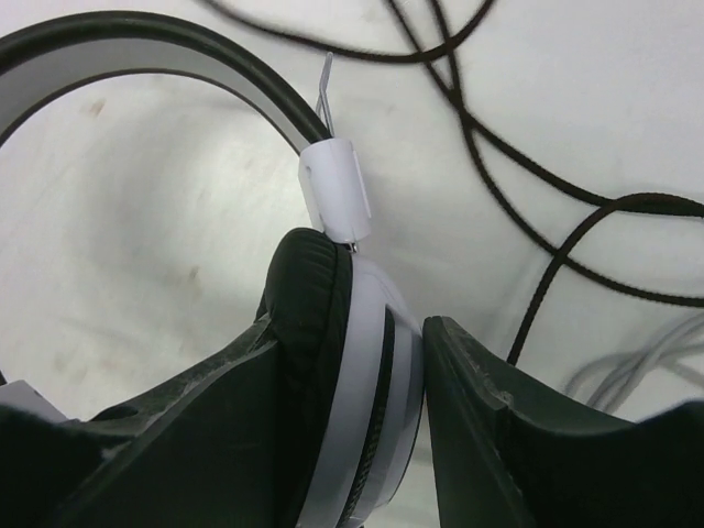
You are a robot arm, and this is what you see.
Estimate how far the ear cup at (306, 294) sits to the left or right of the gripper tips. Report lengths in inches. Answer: 0.5 inches left.
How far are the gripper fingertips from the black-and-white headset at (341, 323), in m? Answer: Around 0.030 meters.
